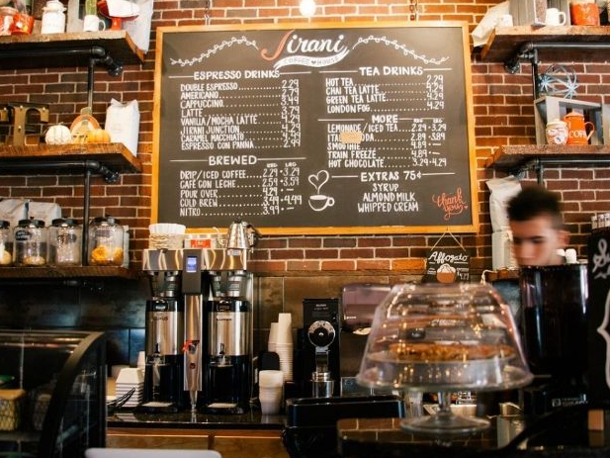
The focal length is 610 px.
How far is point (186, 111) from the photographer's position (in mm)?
3761

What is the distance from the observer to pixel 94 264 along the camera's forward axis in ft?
11.1

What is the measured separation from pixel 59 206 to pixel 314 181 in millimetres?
1576

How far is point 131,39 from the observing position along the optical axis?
365 centimetres

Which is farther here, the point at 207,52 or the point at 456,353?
the point at 207,52

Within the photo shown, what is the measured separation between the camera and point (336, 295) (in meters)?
3.60

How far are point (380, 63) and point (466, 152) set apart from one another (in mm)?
753

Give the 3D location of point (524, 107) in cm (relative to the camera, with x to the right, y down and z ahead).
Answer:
(135, -75, 380)

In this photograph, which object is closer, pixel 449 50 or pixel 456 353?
pixel 456 353

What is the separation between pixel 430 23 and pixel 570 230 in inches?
59.7

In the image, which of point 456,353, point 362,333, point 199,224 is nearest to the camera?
point 456,353

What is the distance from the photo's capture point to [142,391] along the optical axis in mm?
3107

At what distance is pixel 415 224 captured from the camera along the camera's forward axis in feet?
11.9

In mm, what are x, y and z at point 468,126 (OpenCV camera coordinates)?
(979, -618, 3690)

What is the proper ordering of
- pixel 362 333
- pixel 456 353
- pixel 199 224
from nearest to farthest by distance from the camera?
pixel 456 353
pixel 362 333
pixel 199 224

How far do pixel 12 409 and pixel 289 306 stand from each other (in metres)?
1.97

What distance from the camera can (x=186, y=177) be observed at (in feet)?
12.1

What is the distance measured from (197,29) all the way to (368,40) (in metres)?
1.07

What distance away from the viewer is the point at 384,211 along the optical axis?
11.9 ft

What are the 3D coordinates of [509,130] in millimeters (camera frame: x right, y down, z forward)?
(1256, -607, 3771)

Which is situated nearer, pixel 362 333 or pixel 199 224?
pixel 362 333

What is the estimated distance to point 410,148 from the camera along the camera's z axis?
368 centimetres

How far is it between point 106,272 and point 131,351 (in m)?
0.55
